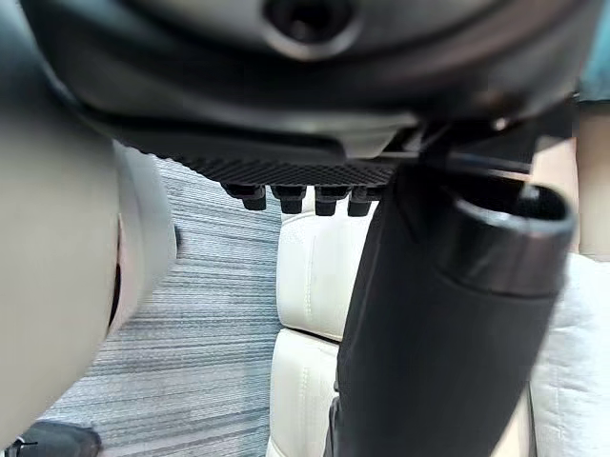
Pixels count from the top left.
distance from camera to the spot at (523, 338): 5.0 cm
depth at the spot at (186, 339): 56.1 cm
farther item, the spot at (258, 382) vs the spot at (206, 48): the spot at (258, 382)
the spot at (474, 417) camera range: 5.6 cm
distance camera to the spot at (540, 237): 4.3 cm
3D distance between the spot at (540, 237) and the spot at (258, 382): 67.3 cm
